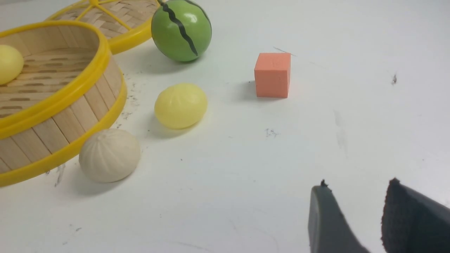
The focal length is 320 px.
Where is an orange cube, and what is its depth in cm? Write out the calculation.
Pixel: (273, 74)
Endpoints: (271, 97), (273, 52)
Span in pixels = √((273 - 271)² + (97 - 52)²) = 45 px
Real span ≈ 4.6 cm
Distance = focal length × real span / span in pixels = 320 × 4.6 / 45 = 32.7 cm
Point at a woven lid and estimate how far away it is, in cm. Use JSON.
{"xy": [105, 17], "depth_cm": 48.7}
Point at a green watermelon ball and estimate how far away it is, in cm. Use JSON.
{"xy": [181, 29], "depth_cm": 36.7}
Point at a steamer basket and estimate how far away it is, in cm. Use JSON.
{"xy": [52, 130], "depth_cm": 29.6}
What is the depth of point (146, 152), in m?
0.311
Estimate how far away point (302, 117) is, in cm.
31.2
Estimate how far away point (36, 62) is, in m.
0.417
